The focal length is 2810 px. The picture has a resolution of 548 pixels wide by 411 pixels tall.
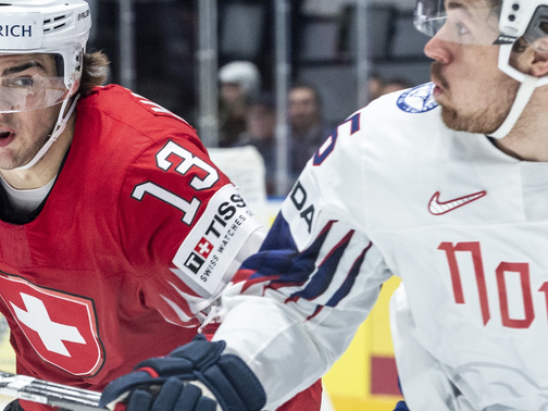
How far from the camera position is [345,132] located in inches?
141

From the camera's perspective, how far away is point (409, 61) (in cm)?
1065

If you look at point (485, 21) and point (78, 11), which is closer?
point (485, 21)

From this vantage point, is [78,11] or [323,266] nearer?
[323,266]

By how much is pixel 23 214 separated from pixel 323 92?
270 inches

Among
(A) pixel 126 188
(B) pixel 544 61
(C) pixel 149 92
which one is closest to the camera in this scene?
(B) pixel 544 61

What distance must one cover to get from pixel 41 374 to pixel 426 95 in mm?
1224

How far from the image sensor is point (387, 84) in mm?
10566

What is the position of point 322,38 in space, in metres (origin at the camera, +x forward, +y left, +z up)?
(11.13, -0.19, 0.66)

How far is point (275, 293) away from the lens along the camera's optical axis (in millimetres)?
3634

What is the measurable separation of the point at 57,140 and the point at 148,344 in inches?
13.7

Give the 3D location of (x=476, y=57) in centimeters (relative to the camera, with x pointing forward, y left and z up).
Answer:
(342, -25, 18)

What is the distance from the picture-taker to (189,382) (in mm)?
3394

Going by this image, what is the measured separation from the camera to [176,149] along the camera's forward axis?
4.18m

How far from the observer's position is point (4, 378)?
3.96 metres

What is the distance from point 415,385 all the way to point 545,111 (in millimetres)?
492

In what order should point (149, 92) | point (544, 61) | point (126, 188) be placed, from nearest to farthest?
point (544, 61)
point (126, 188)
point (149, 92)

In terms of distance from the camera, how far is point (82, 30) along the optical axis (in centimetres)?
454

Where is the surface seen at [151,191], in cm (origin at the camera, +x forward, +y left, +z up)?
(407, 18, 2)

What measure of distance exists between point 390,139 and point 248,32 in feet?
25.8

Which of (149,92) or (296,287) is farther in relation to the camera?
(149,92)

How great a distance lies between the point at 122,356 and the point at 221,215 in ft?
1.11

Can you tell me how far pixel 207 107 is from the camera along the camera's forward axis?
434 inches
